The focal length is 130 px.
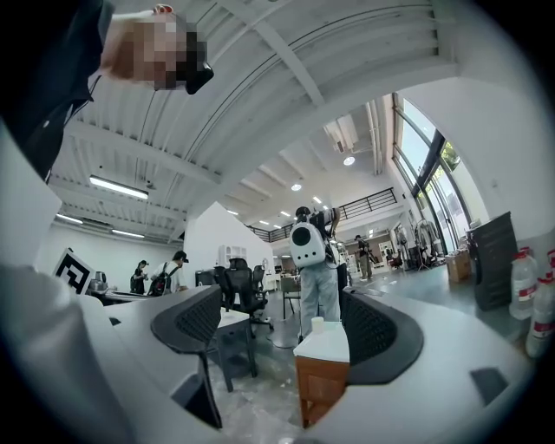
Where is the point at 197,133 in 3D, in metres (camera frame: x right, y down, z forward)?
(-1.006, -1.121, 1.289)

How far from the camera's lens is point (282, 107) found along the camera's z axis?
1178 mm

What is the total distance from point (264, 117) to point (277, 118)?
0.531ft

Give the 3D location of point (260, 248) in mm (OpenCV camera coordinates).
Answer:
(-765, 1046, 5573)

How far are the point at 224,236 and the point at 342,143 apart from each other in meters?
5.346

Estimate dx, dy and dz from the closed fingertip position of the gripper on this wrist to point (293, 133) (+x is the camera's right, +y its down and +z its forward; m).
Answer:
(0.175, -1.055, 1.180)

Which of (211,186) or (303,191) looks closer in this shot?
(211,186)

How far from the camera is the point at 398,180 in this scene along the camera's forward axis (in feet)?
13.022

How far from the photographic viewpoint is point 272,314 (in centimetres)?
242.2

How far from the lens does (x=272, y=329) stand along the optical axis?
1653 millimetres

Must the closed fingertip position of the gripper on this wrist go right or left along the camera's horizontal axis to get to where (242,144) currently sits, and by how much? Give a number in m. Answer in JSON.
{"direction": "left", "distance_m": 0.477}

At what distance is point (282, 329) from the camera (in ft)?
5.406

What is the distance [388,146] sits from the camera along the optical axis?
143.68 inches

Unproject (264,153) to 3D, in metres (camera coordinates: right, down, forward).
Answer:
(-0.177, -0.882, 1.505)

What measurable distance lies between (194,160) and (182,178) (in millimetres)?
538

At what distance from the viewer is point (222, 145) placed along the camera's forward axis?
154.0 centimetres

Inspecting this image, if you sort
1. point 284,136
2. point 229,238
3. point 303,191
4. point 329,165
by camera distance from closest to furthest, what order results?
1. point 284,136
2. point 229,238
3. point 329,165
4. point 303,191

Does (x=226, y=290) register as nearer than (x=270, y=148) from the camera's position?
No

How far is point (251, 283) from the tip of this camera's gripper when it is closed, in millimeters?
1855

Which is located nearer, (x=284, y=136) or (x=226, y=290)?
(x=284, y=136)

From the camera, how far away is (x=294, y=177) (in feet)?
22.870

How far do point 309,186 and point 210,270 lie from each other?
248.33 inches

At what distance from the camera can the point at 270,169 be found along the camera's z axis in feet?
20.623

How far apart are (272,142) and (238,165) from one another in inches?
24.14

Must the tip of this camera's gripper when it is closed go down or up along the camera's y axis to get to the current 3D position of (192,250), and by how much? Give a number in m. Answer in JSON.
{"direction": "down", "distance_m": 0.564}

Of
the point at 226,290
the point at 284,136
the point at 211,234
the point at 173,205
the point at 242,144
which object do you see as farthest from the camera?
the point at 211,234

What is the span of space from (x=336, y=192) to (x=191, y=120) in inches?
257.21
